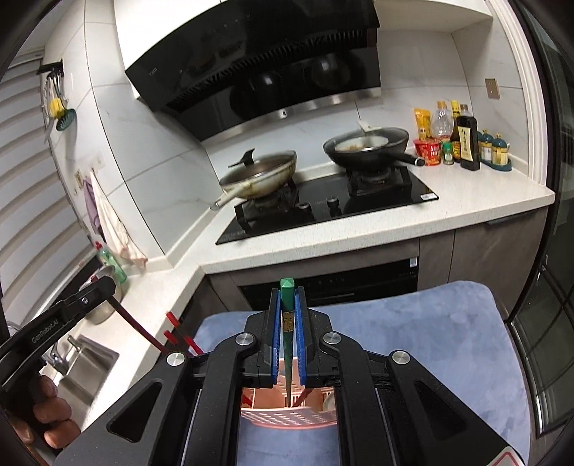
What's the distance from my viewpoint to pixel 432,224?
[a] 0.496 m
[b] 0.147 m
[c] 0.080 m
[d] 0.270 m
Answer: [a]
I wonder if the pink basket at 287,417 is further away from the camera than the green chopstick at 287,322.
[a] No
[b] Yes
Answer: [b]
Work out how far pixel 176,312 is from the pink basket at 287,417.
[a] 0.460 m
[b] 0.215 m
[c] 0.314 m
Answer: [a]
